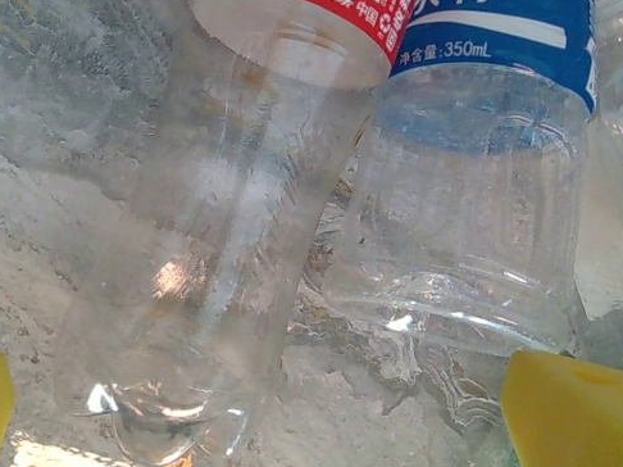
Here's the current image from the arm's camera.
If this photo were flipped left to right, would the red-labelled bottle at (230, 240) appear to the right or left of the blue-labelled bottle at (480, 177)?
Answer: Right.
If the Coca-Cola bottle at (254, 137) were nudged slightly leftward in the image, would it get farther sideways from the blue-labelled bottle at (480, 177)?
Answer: Yes.
